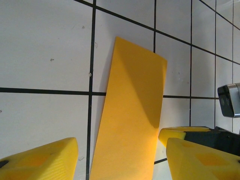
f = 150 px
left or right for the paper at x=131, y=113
right
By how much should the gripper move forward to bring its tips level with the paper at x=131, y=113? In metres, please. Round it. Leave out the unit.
0.09
